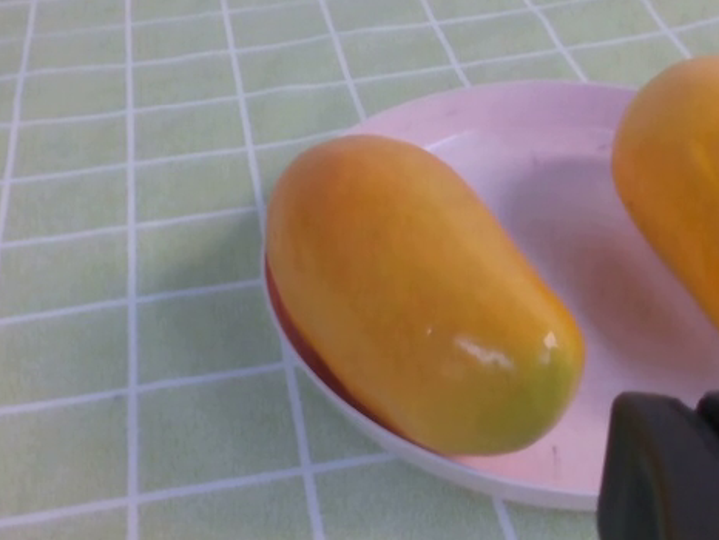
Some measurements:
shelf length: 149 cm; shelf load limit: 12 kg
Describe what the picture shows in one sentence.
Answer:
Two orange-yellow, mango-like fruits sit on a pale pink plate on a green checked cloth, with part of a dark gripper at the lower right.
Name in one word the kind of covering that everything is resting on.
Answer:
Tablecloth
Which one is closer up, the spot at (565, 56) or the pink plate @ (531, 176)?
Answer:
The pink plate @ (531, 176).
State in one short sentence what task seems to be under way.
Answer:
The gripper seems to be picking up or placing fruit on a plate.
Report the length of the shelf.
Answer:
149 cm
